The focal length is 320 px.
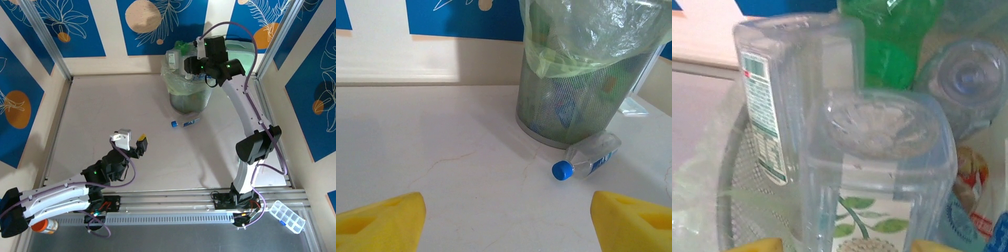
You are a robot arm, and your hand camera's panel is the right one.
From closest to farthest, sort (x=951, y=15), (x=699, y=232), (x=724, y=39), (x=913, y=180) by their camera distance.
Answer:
(x=913, y=180) → (x=699, y=232) → (x=951, y=15) → (x=724, y=39)

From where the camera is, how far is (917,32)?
0.609ft

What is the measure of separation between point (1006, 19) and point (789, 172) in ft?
0.589

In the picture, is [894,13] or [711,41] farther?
[711,41]

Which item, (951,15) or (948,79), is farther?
(951,15)

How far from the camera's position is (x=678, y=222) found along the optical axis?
16.1 centimetres

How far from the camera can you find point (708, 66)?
0.657m

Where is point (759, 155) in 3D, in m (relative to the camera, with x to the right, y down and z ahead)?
(-0.048, 0.018, 0.190)

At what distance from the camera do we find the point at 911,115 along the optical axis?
0.434 feet

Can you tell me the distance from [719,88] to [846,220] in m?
0.555

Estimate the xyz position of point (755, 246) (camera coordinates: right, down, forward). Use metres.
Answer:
(-0.023, 0.032, 0.083)

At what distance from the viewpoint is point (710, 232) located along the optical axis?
0.157 metres

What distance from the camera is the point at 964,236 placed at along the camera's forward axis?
7.42 inches

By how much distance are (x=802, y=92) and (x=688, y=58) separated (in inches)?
24.08

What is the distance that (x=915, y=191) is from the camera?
117mm

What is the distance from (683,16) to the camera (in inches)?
21.84

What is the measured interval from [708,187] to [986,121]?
0.158m

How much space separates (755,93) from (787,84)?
0.069ft

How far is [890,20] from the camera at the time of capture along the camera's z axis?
0.597 ft

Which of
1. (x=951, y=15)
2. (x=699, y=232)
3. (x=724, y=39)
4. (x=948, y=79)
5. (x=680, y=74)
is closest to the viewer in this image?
(x=699, y=232)

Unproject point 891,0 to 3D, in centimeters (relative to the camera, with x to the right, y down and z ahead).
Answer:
(2.9, -6.9, 17.8)

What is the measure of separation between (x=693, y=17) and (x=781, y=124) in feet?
1.574

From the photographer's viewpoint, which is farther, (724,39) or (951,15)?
(724,39)
